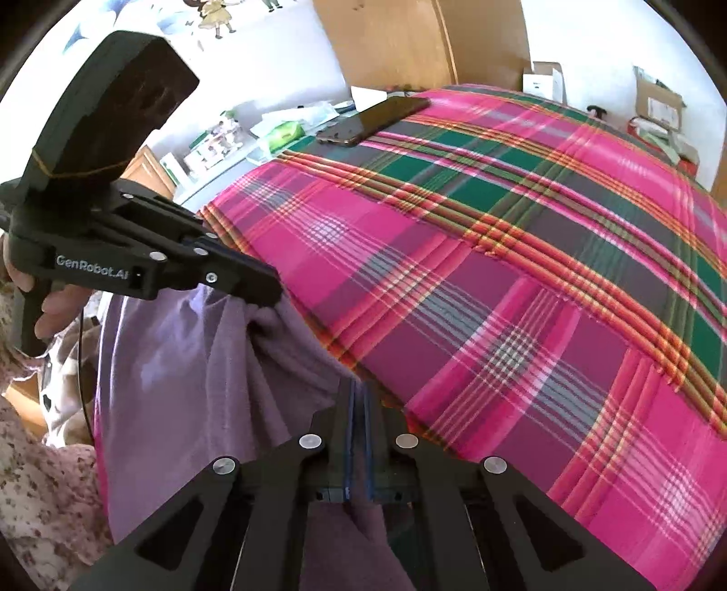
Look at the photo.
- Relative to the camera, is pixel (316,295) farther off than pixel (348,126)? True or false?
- false
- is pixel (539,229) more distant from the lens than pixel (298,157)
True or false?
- false
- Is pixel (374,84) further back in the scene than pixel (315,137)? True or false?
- true
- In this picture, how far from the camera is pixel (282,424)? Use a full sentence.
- Looking through the camera, pixel (282,424) is about 12.5 centimetres away.
